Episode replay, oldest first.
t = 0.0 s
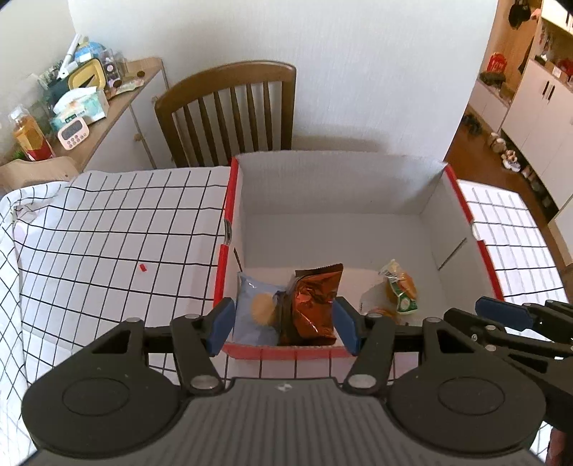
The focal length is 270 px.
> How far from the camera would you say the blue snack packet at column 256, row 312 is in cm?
27.3 cm
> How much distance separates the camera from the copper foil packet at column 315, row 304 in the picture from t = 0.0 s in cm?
25.0 cm
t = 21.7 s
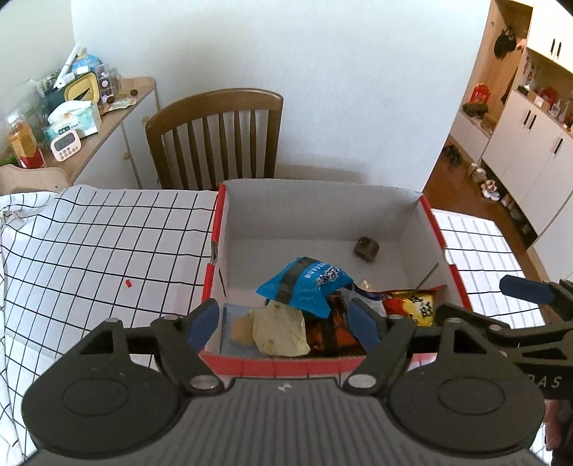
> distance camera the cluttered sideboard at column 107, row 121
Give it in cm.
60.0 cm
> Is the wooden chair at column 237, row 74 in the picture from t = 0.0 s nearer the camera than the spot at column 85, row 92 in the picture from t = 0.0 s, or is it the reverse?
the spot at column 85, row 92 in the picture from t = 0.0 s
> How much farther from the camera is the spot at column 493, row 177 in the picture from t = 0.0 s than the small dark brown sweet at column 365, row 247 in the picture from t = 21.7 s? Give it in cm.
121.5 cm
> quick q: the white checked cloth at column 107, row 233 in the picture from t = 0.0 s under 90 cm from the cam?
yes
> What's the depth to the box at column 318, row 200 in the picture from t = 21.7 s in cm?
35.2 cm
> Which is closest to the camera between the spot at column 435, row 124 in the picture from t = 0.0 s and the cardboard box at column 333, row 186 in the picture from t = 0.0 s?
the cardboard box at column 333, row 186 in the picture from t = 0.0 s
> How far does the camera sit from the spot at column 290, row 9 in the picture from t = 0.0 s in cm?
64.0 cm
